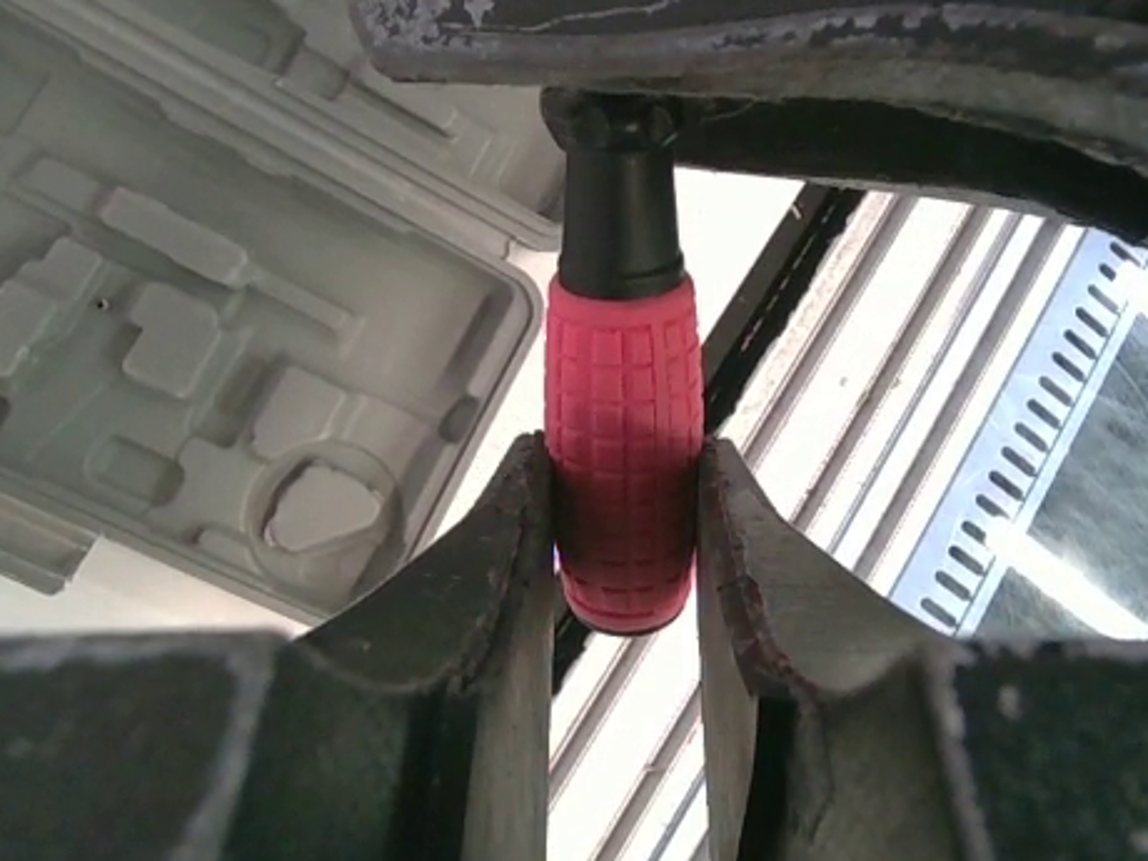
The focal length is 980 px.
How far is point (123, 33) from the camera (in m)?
0.276
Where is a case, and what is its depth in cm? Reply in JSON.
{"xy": [178, 275], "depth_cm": 28.3}
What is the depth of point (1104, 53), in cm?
5.9
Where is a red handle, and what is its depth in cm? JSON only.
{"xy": [622, 360], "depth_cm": 12.1}
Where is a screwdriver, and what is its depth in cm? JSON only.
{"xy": [622, 300], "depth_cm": 12.0}
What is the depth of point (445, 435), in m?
0.304
